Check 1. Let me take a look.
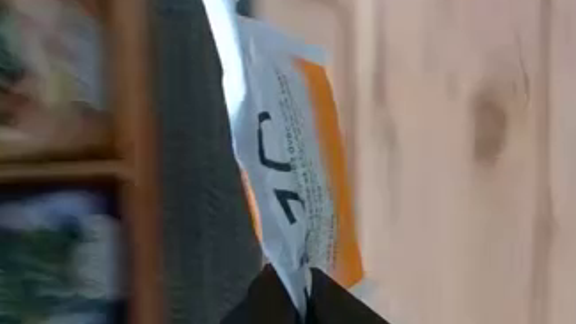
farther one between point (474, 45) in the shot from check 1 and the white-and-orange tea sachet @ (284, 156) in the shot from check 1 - Point (474, 45) in the shot from check 1.
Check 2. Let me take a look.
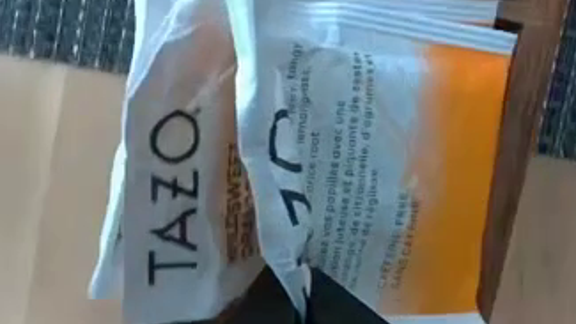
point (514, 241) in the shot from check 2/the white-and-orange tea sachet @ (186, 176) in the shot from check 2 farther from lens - Point (514, 241) in the shot from check 2.
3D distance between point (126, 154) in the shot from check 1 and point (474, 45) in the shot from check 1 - 166 millimeters.
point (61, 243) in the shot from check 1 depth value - 203 millimeters.
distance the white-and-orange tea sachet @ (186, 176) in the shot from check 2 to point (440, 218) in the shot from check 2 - 50 millimeters.
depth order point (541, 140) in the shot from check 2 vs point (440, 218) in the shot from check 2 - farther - Point (541, 140) in the shot from check 2.
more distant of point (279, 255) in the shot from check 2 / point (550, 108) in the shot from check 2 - Point (550, 108) in the shot from check 2.
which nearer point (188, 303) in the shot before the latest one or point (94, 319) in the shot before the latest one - Point (94, 319) in the shot before the latest one.
